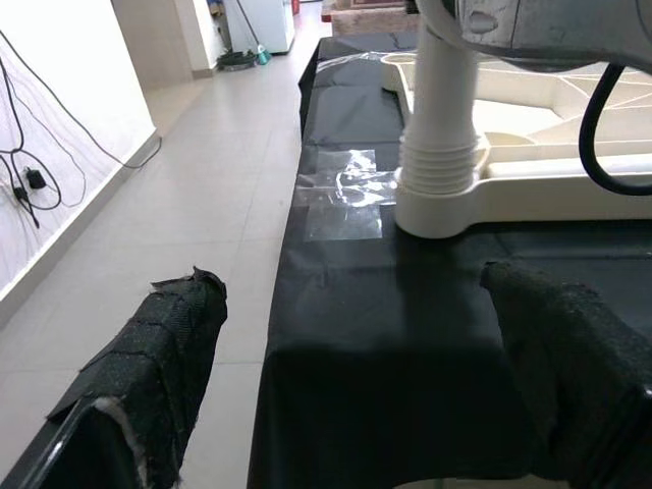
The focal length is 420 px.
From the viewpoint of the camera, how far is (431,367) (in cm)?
19.0

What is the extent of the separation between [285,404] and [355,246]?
0.340ft

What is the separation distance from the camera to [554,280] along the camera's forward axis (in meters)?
0.08

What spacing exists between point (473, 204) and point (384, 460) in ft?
0.51

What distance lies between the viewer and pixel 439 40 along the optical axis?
205 mm

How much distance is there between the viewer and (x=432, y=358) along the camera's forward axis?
19.0cm

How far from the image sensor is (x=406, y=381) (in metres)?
0.19

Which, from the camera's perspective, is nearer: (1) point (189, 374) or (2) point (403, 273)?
(1) point (189, 374)

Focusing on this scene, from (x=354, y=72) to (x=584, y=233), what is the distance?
43.5cm

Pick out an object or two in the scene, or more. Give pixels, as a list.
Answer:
- clear plastic scrap (346, 188)

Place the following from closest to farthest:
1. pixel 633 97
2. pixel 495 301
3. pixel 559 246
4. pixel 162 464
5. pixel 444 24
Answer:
1. pixel 162 464
2. pixel 495 301
3. pixel 444 24
4. pixel 559 246
5. pixel 633 97

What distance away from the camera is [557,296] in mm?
75

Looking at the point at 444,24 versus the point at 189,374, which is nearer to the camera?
the point at 189,374

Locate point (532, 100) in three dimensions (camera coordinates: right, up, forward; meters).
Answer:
(0.213, 0.151, 0.430)

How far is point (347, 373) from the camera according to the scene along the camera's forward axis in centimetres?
19.6

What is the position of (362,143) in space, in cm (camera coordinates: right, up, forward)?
(3.2, 9.7, 39.4)

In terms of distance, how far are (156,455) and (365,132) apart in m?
0.38

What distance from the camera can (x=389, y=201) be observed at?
11.94 inches
